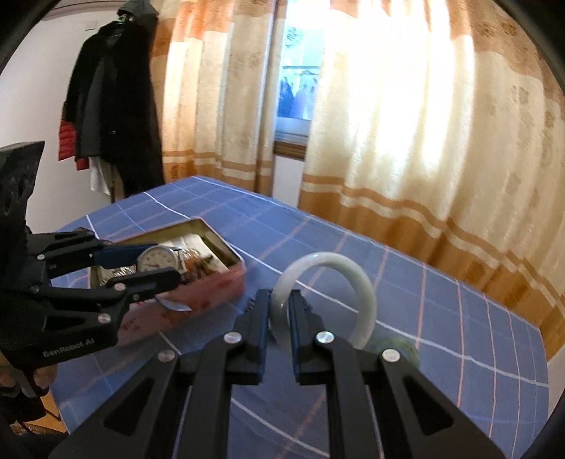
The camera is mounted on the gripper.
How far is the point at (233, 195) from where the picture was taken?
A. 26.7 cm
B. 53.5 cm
B
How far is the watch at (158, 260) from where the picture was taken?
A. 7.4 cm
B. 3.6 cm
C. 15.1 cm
C
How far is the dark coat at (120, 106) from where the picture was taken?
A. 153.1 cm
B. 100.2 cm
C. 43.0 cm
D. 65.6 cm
D
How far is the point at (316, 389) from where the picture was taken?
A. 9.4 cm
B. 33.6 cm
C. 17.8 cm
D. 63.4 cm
C
